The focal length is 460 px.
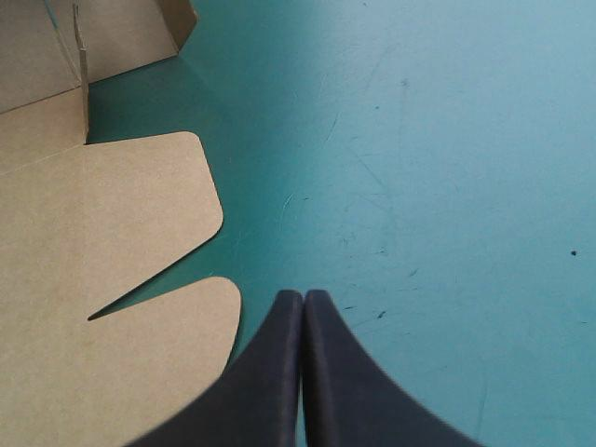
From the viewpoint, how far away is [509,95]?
361 millimetres

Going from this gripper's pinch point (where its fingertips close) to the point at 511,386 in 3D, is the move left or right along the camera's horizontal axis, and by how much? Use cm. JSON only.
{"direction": "right", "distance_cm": 10.5}

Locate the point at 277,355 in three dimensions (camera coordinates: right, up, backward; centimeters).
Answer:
(-0.4, -2.9, -8.6)

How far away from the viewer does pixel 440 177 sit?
0.322m

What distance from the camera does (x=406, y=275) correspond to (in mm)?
278

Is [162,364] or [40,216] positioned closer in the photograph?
[162,364]

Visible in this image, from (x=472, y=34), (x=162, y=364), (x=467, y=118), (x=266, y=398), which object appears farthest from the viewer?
(x=472, y=34)

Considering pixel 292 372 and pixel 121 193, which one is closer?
pixel 292 372

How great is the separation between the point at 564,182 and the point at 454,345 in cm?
13.7

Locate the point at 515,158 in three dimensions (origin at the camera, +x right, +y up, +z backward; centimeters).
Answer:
(15.1, 3.0, -32.0)

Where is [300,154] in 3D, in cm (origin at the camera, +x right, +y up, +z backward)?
(0.3, 3.7, -36.0)

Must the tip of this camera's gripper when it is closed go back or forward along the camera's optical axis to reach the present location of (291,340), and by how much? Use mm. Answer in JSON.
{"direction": "back", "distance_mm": 30}

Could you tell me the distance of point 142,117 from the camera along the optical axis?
424 millimetres

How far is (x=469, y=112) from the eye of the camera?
35.7 centimetres

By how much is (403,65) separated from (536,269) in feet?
0.712

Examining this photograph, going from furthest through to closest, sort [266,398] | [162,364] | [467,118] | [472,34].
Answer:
[472,34] > [467,118] > [162,364] > [266,398]

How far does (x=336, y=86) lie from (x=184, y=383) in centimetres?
27.0

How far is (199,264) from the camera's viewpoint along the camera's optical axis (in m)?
0.309

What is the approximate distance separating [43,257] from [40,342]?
69 mm

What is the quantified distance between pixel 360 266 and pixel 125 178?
0.203 meters

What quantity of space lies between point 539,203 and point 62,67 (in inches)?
17.09

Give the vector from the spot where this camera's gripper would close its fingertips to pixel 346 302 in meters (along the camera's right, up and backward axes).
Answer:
(0.028, -0.028, -0.151)

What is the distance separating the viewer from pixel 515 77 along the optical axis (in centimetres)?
37.3

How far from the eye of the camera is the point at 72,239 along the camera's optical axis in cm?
34.0

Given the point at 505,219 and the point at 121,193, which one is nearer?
the point at 505,219

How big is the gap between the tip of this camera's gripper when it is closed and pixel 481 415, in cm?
15.3

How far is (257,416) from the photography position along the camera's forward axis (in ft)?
0.217
